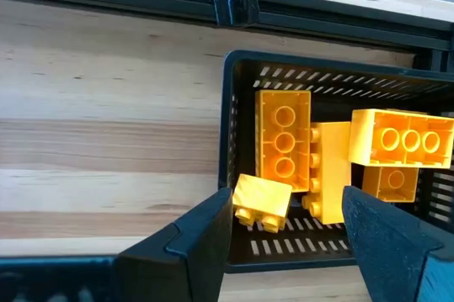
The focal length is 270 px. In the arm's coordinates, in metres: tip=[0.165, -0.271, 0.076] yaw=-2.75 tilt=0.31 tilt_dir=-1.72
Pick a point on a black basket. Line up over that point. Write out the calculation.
Black basket: at (349, 87)
Spot straight below the gripper: (265, 171)
Error right in the picture ≈ 0.054 m
Error up in the picture ≈ 0.053 m
Picture right, in the arm's axes = (cos(yaw), sin(yaw)) = (cos(-2.75), sin(-2.75)) = (-0.924, -0.382)
Picture up, in the arm's axes = (-sin(yaw), cos(yaw)) = (0.382, -0.924)
Move = error right * picture right + error up * picture up = 0.054 * (-0.924, -0.382) + 0.053 * (0.382, -0.924) = (-0.030, -0.070) m
Target = tip + move = (0.165, -0.271) + (-0.030, -0.070) = (0.135, -0.341) m
Length of the move = sqrt((-0.030)^2 + (-0.070)^2) = 0.076 m
Lined up already (within 0.02 m)? 0.076 >= 0.02, so no
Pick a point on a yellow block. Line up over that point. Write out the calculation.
Yellow block: at (329, 163)
Spot straight below the gripper: (265, 171)
Error right in the picture ≈ 0.039 m
Error up in the picture ≈ 0.006 m
Picture right, in the arm's axes = (cos(yaw), sin(yaw)) = (cos(-2.75), sin(-2.75)) = (-0.924, -0.382)
Picture up, in the arm's axes = (-sin(yaw), cos(yaw)) = (0.382, -0.924)
Move = error right * picture right + error up * picture up = 0.039 * (-0.924, -0.382) + 0.006 * (0.382, -0.924) = (-0.034, -0.020) m
Target = tip + move = (0.165, -0.271) + (-0.034, -0.020) = (0.131, -0.291) m
Length of the move = sqrt((-0.034)^2 + (-0.020)^2) = 0.039 m
Lined up already (within 0.02 m)? 0.039 >= 0.02, so no
